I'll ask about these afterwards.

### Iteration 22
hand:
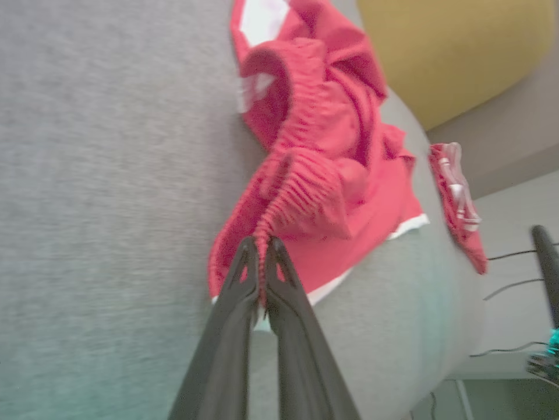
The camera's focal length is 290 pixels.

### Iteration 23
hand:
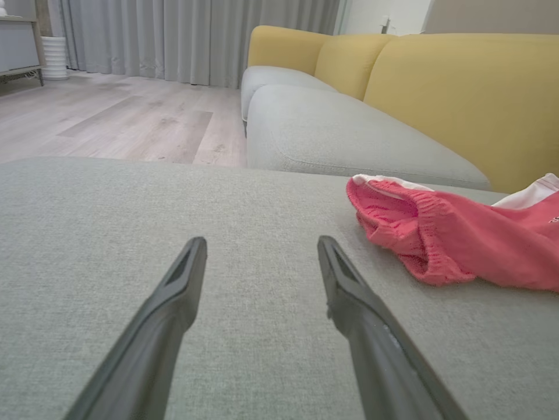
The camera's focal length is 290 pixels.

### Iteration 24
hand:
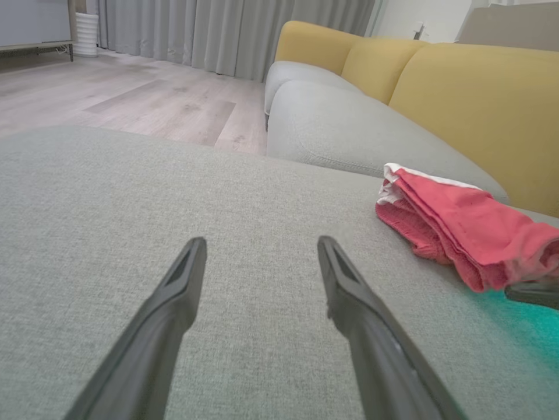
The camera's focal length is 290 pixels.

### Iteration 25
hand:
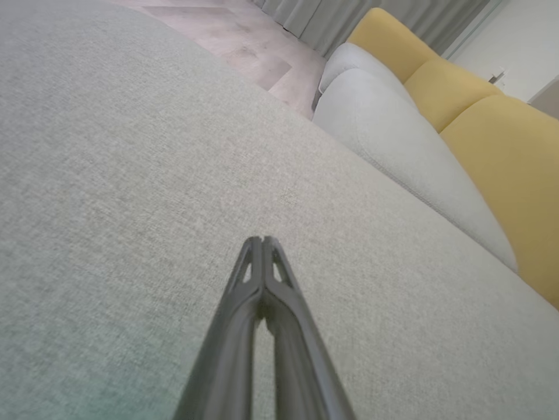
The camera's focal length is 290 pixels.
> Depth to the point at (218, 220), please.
17.2 cm
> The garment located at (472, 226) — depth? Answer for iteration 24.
25.0 cm
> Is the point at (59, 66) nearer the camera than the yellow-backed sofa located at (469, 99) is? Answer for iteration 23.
No
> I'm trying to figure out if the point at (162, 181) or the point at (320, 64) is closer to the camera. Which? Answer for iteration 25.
The point at (162, 181)
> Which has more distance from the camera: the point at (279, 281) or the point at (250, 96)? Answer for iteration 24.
The point at (250, 96)
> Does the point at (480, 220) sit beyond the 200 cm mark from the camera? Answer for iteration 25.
No
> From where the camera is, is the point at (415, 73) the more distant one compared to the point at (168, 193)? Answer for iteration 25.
Yes
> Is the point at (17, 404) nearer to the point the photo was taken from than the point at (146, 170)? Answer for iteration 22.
Yes
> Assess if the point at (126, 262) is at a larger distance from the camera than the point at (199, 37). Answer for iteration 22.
No
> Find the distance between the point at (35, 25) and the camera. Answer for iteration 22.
10.9 cm
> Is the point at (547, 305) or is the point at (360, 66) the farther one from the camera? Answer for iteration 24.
The point at (360, 66)
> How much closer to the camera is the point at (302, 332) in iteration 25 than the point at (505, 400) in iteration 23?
10.5 cm
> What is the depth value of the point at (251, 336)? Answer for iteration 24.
16.8 cm
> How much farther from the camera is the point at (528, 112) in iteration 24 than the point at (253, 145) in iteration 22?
59.4 cm
